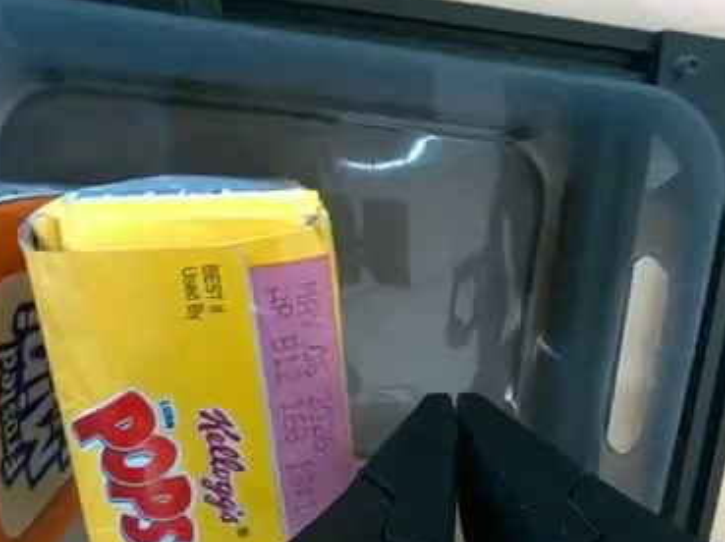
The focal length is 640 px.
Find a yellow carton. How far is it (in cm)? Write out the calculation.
Pixel: (181, 264)
Edge pixels: (56, 381), (341, 352)
Size in pixels = sqrt((341 - 56)^2 + (381 - 352)^2) = 286 px
Physical size ≈ 4.2 cm
Distance = focal length * physical size / size in pixels = 640 * 4.2 / 286 = 9.4 cm
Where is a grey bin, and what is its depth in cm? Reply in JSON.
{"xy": [509, 175], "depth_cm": 22.7}
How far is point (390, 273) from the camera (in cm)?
22.9
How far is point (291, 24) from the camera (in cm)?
19.1
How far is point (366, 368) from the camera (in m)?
0.236
